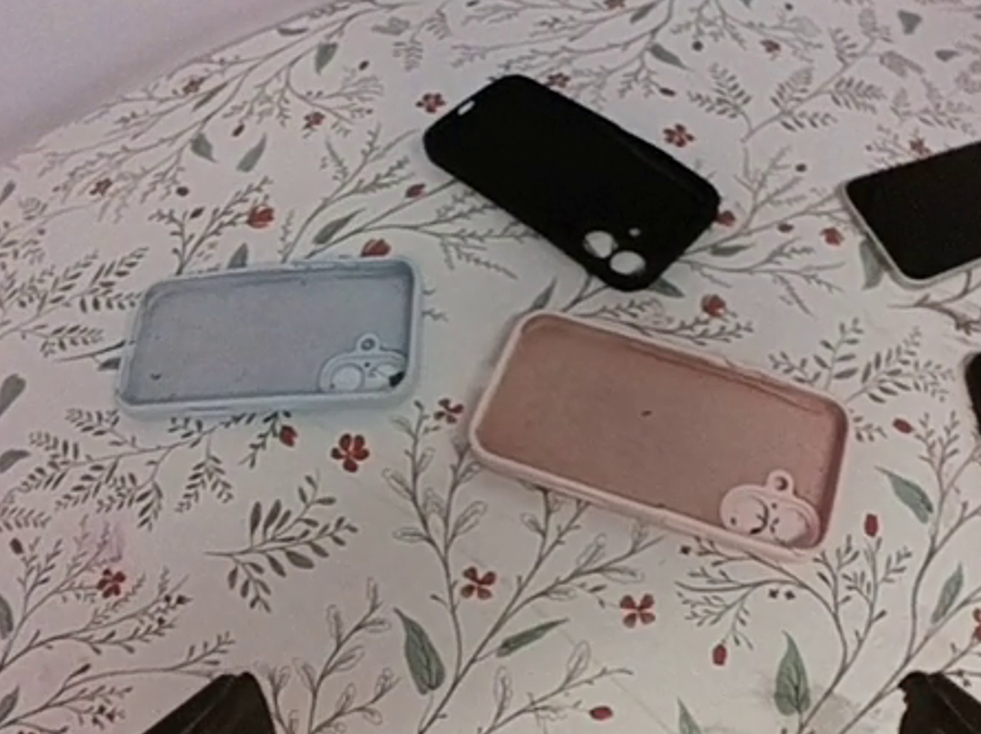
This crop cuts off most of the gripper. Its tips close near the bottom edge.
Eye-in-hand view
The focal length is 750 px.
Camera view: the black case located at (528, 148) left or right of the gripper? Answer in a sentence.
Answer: The side of the gripper that the black case located at (528, 148) is on is the left.
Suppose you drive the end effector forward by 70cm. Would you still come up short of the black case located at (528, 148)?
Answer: No.
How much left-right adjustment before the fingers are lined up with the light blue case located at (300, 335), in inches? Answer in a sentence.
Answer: The lateral move that lines the hand up with the light blue case located at (300, 335) is 5.1in left.
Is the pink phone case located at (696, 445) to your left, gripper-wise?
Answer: No.
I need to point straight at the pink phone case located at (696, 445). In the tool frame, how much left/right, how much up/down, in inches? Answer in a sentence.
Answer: The sideways and vertical offset from the gripper's axis to the pink phone case located at (696, 445) is 1.9in right and 3.2in down.
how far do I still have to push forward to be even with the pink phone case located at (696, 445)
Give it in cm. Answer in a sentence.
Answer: The remaining forward travel before the fingers are even with the pink phone case located at (696, 445) is 19.6cm.
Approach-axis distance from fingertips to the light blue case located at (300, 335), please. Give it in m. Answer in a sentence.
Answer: Only counting the approach direction, the light blue case located at (300, 335) is forward of the fingertip plane by 0.239m.
